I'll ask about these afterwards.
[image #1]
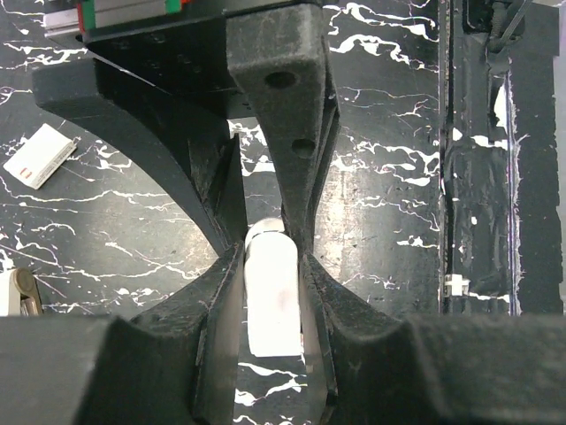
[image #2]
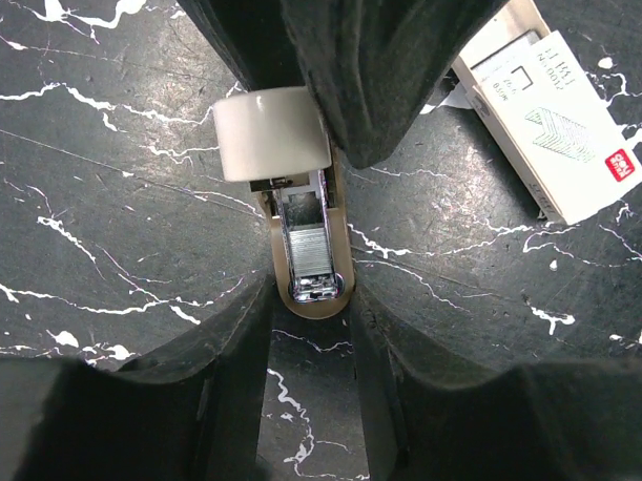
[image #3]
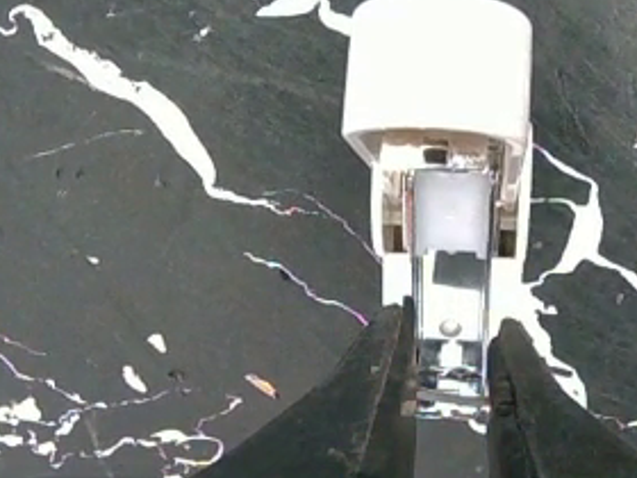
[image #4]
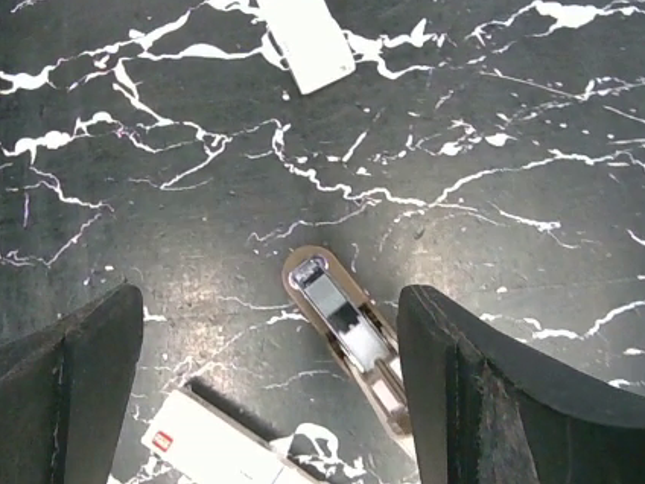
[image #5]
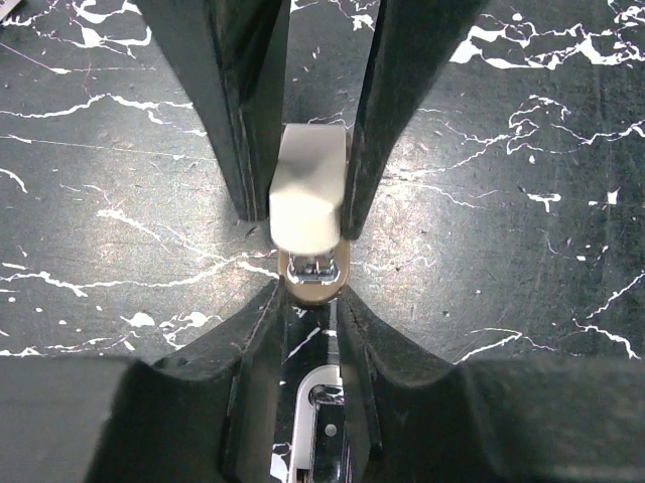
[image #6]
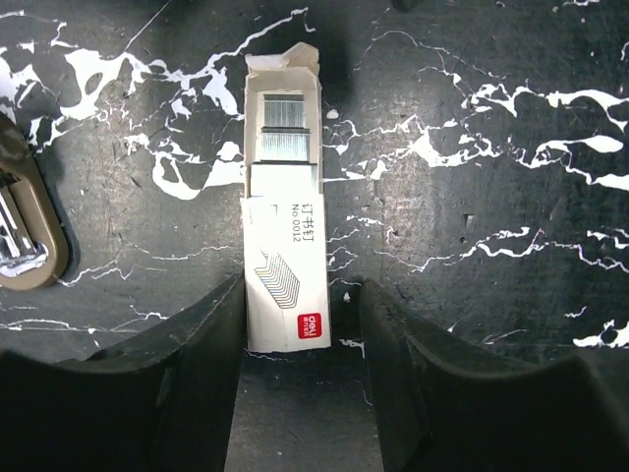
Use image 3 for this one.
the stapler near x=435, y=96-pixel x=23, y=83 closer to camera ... stapler near x=435, y=96
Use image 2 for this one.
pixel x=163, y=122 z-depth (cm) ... 15.0
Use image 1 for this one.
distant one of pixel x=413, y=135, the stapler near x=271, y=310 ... pixel x=413, y=135
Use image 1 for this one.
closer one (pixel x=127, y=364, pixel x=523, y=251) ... pixel x=127, y=364
